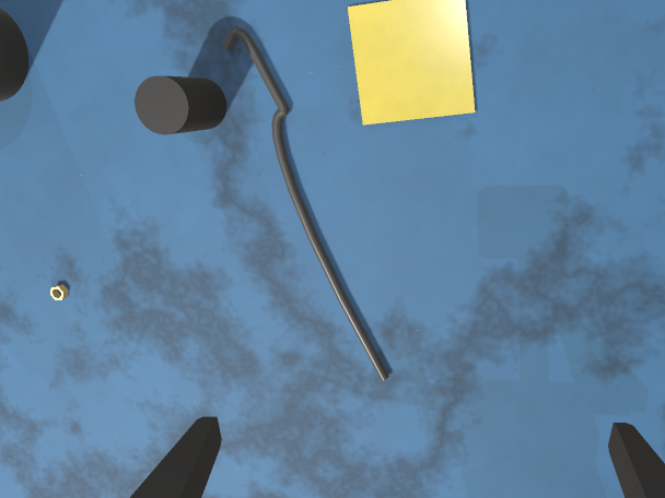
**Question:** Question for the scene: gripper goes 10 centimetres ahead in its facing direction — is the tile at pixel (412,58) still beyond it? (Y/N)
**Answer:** Y.

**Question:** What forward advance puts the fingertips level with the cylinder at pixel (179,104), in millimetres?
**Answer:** About 221 millimetres.

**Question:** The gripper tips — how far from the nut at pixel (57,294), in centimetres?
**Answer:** About 38.2 centimetres.

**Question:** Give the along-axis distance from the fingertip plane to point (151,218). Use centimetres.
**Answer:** About 25.5 centimetres.

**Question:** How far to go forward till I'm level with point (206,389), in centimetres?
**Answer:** About 22.1 centimetres.

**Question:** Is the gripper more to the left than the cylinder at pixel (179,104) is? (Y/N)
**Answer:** N.

